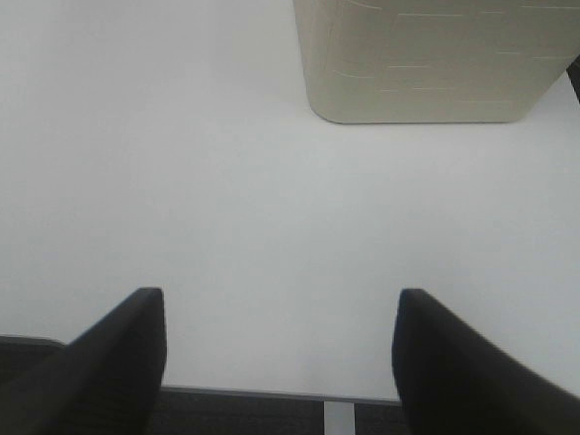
How far does the spot at pixel x=484, y=253 lie from the point of view of this shot?
Options: 14.3 inches | 28.5 inches | 56.6 inches
=> 14.3 inches
I'm wondering how far the spot at pixel x=484, y=253 is from the spot at pixel x=572, y=136.
Options: 9.2 inches | 3.8 inches | 5.9 inches
=> 5.9 inches
Would you say the spot at pixel x=280, y=386 or the spot at pixel x=572, y=136 is farther from the camera?
Options: the spot at pixel x=572, y=136 | the spot at pixel x=280, y=386
=> the spot at pixel x=572, y=136
Would you say the spot at pixel x=275, y=81 or the spot at pixel x=551, y=269 is farther from the camera?
Options: the spot at pixel x=551, y=269 | the spot at pixel x=275, y=81
=> the spot at pixel x=275, y=81
Depth estimate for the spot at pixel x=381, y=93, please.
Options: 22.0 inches | 9.1 inches | 34.1 inches | 14.2 inches
=> 14.2 inches
Estimate the camera's range to the spot at pixel x=177, y=427.
Options: 51.6 inches | 24.3 inches | 11.4 inches | 5.4 inches
=> 11.4 inches
distance from the spot at pixel x=275, y=81 to the spot at pixel x=551, y=269?
Options: 18.4 inches | 10.3 inches
=> 10.3 inches
